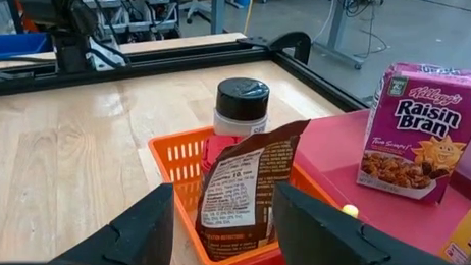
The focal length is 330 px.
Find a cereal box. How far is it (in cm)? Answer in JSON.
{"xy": [422, 132], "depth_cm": 28.6}
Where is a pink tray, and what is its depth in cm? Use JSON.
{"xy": [342, 163], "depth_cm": 36.5}
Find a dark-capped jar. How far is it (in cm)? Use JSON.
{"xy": [241, 107], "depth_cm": 26.7}
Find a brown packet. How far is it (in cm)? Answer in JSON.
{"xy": [237, 193], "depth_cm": 22.8}
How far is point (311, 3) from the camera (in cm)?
435.3
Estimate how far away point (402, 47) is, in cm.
311.9
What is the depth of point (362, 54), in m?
2.991
